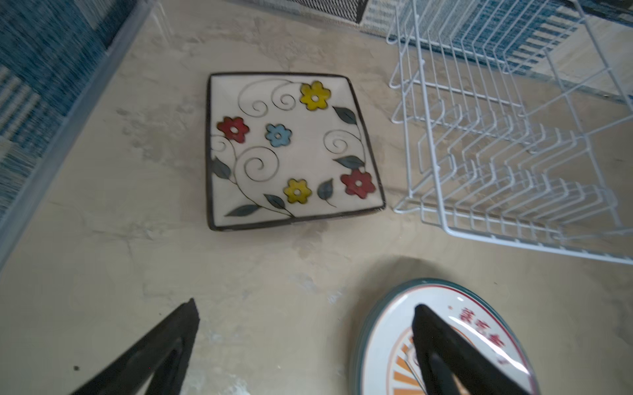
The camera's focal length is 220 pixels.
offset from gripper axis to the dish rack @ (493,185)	32 cm to the right, then 7 cm down.
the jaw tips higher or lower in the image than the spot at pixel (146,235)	Lower.
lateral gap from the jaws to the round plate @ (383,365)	8 cm to the right.
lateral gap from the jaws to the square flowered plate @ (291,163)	2 cm to the left.
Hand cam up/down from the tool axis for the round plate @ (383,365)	Down.
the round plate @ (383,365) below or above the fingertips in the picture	Below.
